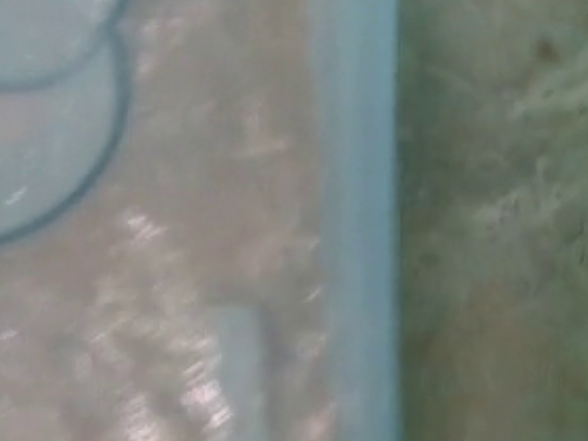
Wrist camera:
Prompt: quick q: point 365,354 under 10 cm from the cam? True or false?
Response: false

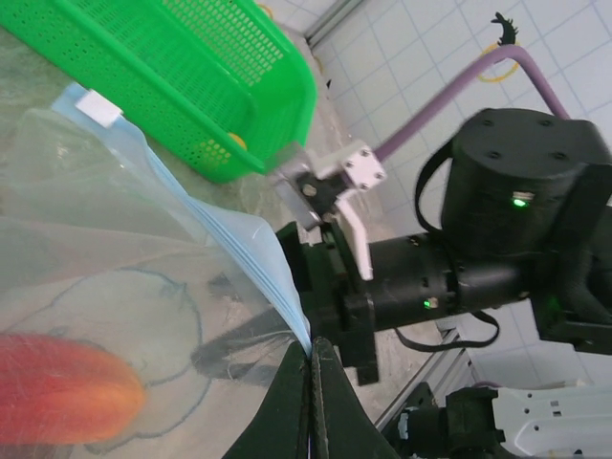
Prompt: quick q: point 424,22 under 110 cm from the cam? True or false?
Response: true

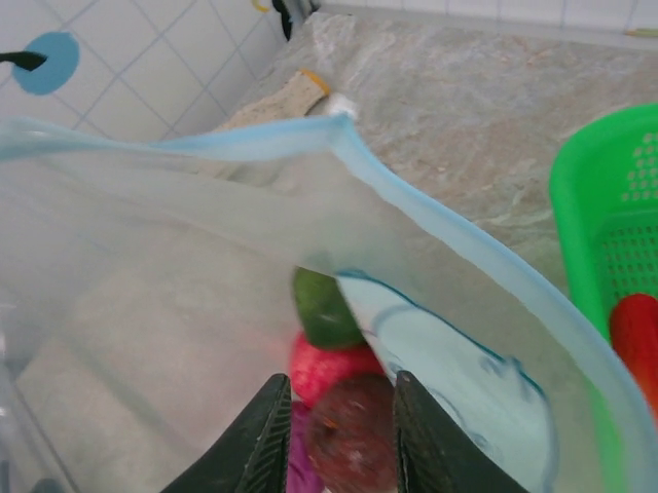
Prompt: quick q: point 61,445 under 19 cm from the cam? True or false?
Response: false

